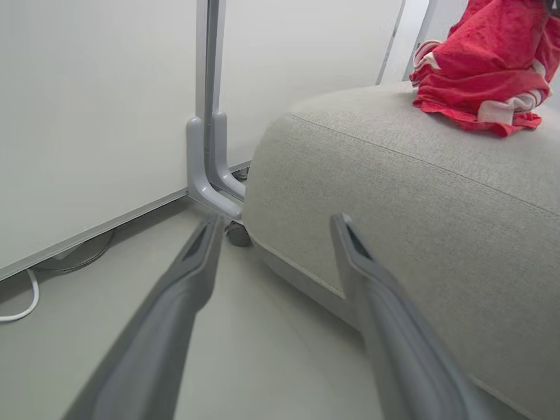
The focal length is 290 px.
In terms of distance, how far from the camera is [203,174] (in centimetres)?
66.1

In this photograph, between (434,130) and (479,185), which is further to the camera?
(434,130)

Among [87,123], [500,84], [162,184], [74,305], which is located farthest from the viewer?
[162,184]

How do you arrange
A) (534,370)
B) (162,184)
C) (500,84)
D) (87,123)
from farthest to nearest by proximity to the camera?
1. (162,184)
2. (87,123)
3. (500,84)
4. (534,370)

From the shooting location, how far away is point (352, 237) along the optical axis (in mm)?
88

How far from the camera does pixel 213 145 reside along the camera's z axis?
66.9cm

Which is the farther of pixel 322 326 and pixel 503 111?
pixel 322 326

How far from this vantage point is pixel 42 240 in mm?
444

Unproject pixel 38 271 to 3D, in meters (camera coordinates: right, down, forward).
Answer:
(-0.432, 0.110, 0.505)

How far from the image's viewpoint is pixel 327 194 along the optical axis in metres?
0.366

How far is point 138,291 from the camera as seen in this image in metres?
0.509

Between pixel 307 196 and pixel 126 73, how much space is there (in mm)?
340

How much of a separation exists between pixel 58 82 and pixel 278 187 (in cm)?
32.6

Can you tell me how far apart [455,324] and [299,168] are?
0.262 meters

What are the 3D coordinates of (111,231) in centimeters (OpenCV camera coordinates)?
(-35.6, 4.6, 60.4)

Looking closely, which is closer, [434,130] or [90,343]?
[434,130]

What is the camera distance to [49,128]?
383 millimetres

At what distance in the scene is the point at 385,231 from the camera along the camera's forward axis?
33.4cm

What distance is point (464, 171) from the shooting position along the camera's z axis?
29.3cm

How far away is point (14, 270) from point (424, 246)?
1.896 ft

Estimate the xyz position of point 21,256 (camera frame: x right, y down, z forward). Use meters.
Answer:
(-0.393, 0.071, 0.427)

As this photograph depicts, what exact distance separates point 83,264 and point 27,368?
7.50 inches

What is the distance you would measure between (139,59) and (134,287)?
1.267 ft
